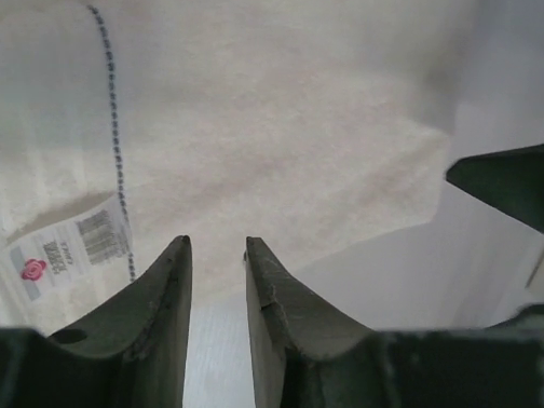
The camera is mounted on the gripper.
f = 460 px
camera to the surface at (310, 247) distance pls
29.5 cm
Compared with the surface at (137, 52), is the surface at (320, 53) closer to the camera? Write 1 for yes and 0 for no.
0
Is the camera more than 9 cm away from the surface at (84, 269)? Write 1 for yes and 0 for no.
1
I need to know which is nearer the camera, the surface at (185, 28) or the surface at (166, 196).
The surface at (185, 28)
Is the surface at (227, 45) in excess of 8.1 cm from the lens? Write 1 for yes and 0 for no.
1
